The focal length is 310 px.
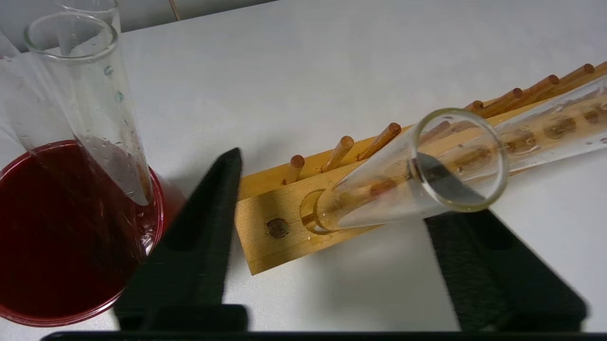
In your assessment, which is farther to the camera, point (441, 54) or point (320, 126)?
point (441, 54)

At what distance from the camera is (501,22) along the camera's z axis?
29.8cm

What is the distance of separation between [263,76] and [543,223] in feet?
0.858

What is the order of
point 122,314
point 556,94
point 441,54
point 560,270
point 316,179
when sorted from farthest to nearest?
point 441,54
point 560,270
point 556,94
point 316,179
point 122,314

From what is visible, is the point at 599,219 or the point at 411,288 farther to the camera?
the point at 599,219

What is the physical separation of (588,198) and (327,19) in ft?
0.901

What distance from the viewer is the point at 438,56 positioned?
281 millimetres

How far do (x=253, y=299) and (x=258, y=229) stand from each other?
0.097 meters

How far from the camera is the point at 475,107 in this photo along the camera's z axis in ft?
0.671

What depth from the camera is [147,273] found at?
0.235ft

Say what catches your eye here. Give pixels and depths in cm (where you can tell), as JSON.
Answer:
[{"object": "uncoloured clear tube", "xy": [90, 94]}, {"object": "cup", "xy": [61, 227], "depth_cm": 16.7}, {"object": "end tube", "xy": [417, 179]}]

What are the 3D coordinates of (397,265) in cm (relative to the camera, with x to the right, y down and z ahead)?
(7.3, 7.3, 22.8)

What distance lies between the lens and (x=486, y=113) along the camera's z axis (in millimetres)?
202

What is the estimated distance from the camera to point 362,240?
23.1 cm

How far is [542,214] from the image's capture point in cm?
25.0

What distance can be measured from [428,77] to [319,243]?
20.5cm

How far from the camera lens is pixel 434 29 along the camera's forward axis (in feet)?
0.947

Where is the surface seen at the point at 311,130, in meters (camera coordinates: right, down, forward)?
(0.009, -0.031, 0.250)
